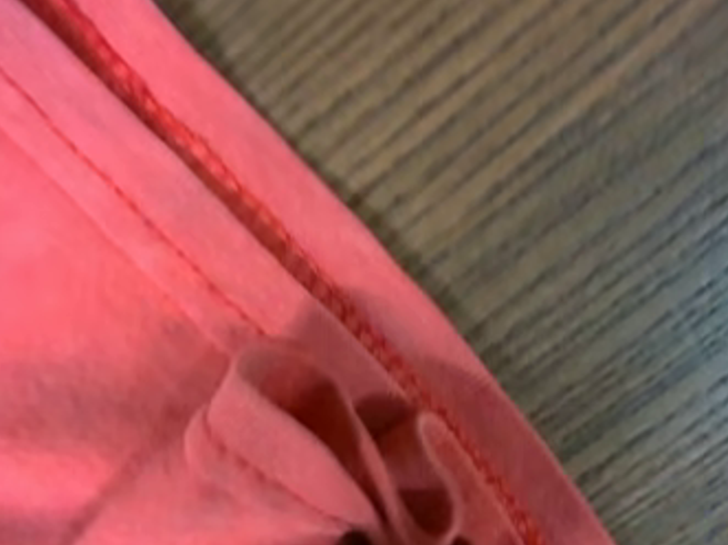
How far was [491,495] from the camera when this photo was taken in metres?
0.10

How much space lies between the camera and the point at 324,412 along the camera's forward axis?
0.324 ft

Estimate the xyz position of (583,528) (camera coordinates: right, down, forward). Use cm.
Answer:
(3.2, 3.7, 9.9)

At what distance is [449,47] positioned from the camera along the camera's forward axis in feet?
0.32

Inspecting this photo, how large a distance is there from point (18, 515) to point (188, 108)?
0.07 meters

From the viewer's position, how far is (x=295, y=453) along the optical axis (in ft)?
0.32

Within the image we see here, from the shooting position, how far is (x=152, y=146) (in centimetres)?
10.0

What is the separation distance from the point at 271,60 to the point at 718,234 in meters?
0.07

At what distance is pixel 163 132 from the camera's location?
101 millimetres

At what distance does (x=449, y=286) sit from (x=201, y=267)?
0.04m

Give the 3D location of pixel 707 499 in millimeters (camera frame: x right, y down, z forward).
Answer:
(50, 33, 99)

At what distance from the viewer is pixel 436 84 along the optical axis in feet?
0.32

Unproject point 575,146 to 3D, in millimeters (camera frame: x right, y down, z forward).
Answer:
(29, -17, 97)

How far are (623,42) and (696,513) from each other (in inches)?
2.66

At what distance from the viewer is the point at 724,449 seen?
0.10 meters

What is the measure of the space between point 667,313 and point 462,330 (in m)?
0.03

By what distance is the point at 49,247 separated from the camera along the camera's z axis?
0.10 metres

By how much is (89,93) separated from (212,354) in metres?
0.04
